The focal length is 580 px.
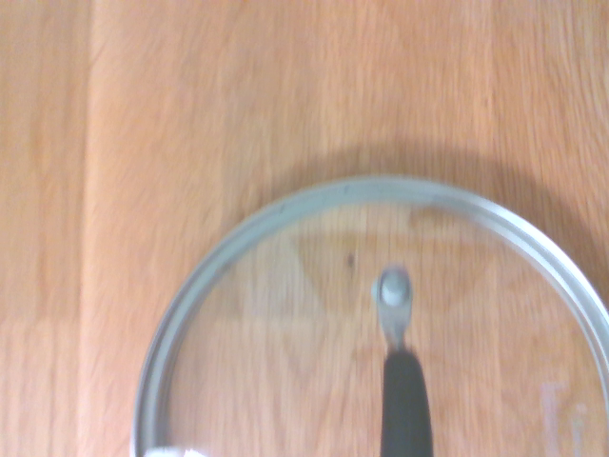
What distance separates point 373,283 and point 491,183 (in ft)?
0.187

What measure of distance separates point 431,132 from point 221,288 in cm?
9.8

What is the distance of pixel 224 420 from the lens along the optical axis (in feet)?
0.695

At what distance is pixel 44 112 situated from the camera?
0.222m

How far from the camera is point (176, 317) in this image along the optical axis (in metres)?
0.208

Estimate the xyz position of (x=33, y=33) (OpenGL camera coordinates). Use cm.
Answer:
(-10.5, 7.3, -22.4)

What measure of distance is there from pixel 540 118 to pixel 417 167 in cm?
4.9

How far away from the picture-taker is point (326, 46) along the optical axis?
22.0 cm

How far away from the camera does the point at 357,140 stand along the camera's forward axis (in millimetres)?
217

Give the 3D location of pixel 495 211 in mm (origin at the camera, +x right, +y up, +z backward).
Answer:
(66, 4, -201)

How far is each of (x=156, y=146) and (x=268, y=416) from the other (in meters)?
0.109

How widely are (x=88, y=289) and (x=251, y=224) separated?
0.066 metres

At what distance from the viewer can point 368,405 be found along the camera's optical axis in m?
0.210

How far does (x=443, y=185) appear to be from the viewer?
0.669 ft

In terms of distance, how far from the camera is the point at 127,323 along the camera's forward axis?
0.215m

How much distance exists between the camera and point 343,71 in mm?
219

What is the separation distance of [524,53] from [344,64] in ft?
0.219

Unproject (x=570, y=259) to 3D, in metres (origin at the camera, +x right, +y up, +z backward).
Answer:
(0.091, -0.012, -0.199)
